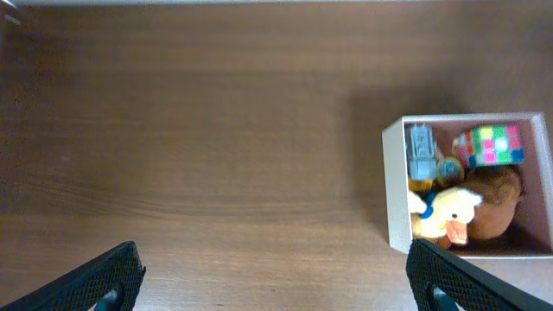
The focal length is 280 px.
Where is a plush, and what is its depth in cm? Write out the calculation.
Location: (492, 181)
Endpoints: (487, 167), (499, 235)
Span in the image = √((499 − 487)² + (235 − 167)²) = 69 px
True span ≈ 9.8 cm
Distance from the camera = focal length × true span ÷ span in the image = 280 × 9.8 ÷ 69 = 39.8 cm
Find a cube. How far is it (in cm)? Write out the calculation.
Location: (490, 143)
Endpoints: (488, 125), (492, 165)
Span in the image = √((492 − 488)² + (165 − 125)²) = 40 px
True span ≈ 6.0 cm
Distance from the camera = focal length × true span ÷ span in the image = 280 × 6.0 ÷ 40 = 42.0 cm
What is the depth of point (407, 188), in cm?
38.4
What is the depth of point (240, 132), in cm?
49.8
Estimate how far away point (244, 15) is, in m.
0.532
